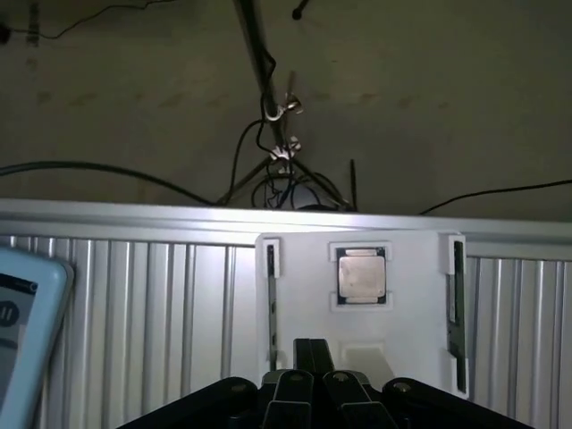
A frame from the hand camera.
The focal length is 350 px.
range the thin dark memory stick @ [271, 298] to the surface at [335, 155] - 1.0 metres
can see the dark floor - yes
true distance the surface at [440, 161] to the surface at [52, 414] - 1.2 metres
